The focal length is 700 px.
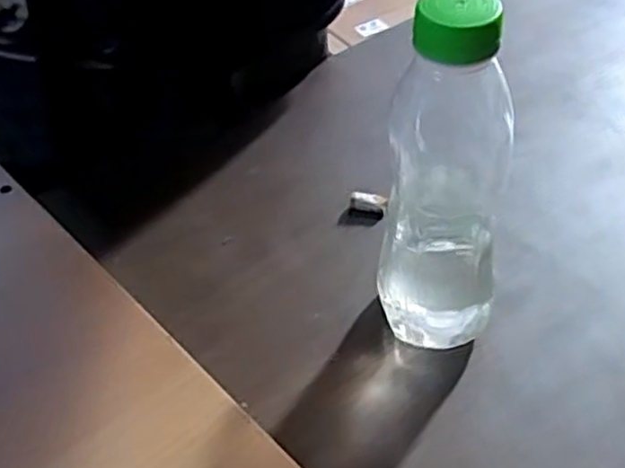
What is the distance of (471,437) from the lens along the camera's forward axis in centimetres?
40.6

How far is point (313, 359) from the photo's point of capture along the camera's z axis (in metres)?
0.455

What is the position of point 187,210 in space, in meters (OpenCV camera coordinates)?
(-0.096, -0.016, 0.570)

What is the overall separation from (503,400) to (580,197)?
0.199 m

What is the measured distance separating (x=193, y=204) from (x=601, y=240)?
315 millimetres

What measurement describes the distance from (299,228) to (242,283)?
2.63 inches

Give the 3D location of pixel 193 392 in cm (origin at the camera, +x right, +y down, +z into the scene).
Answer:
(-5.9, 8.2, 36.0)

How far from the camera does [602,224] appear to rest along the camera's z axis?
51.3cm

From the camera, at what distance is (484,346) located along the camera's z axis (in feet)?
1.458

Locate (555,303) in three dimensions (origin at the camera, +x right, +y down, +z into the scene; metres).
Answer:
(0.167, 0.048, 0.464)

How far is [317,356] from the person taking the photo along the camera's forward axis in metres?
0.457

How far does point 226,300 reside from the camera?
1.629ft

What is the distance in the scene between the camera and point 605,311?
1.484 ft

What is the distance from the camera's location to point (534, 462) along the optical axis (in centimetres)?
39.4

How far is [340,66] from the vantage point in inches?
26.72

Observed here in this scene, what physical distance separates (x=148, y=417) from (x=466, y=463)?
0.591ft
